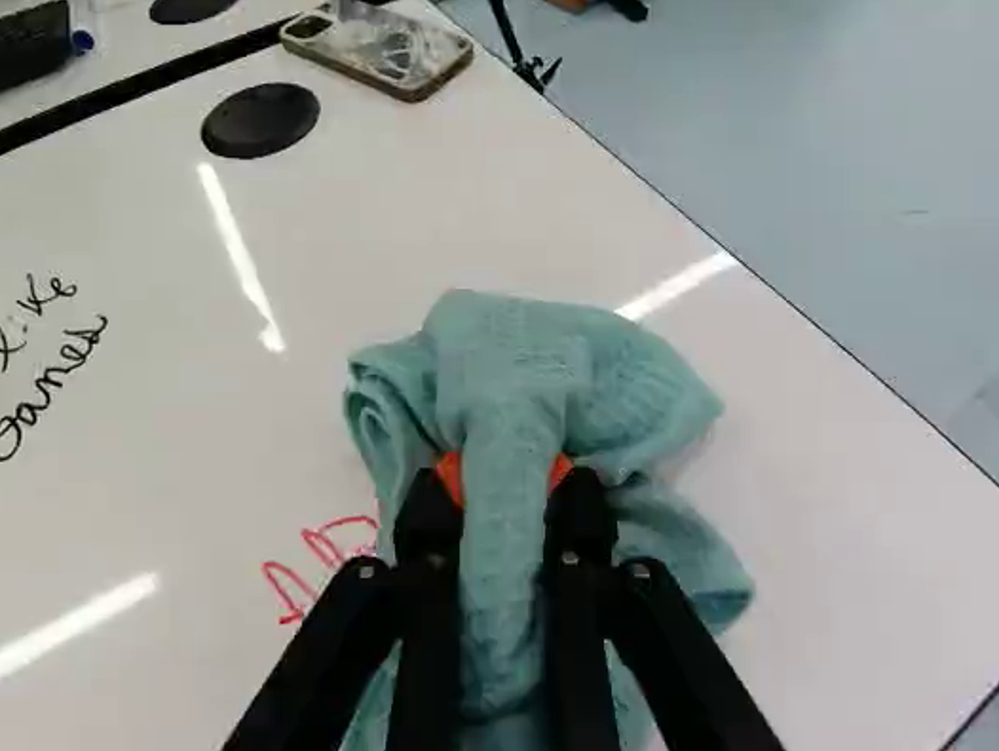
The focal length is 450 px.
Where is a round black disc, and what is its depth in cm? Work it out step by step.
Pixel: (261, 120)
Opposite edges: (202, 140), (317, 101)
Size in the image = sqrt((317 - 202)^2 + (140 - 101)^2) = 121 px
True size: about 9.0 cm
Distance from the camera = focal length * true size / size in the image = 450 * 9.0 / 121 = 33.5 cm
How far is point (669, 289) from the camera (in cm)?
25.5
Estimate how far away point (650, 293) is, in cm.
25.4
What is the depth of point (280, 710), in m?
0.091
